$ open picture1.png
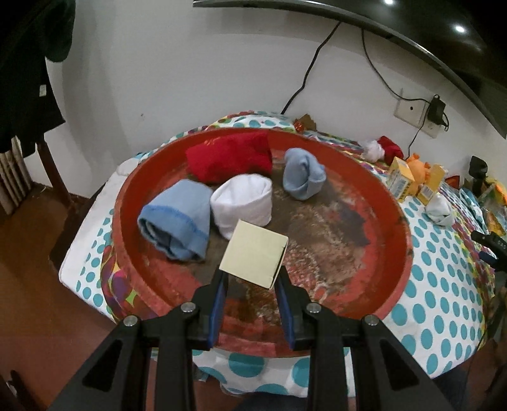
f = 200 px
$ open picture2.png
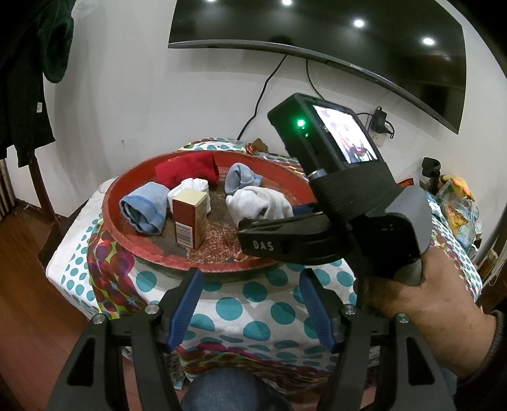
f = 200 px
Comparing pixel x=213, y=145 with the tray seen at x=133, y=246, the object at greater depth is pixel x=213, y=145.
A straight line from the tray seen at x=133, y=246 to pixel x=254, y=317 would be 12.8 cm long.
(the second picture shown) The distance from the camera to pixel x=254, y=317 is 16.2 cm.
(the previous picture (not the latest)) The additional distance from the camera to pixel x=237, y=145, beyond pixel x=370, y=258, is 3.8 cm.
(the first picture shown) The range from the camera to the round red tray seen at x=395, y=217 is 18.7 cm.
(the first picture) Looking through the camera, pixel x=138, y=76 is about 40.6 cm away.
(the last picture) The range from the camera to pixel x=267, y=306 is 17.4 cm.
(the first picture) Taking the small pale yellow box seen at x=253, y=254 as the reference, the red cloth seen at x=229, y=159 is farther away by 12.2 cm.
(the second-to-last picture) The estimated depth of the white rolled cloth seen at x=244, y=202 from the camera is 16.5 cm.
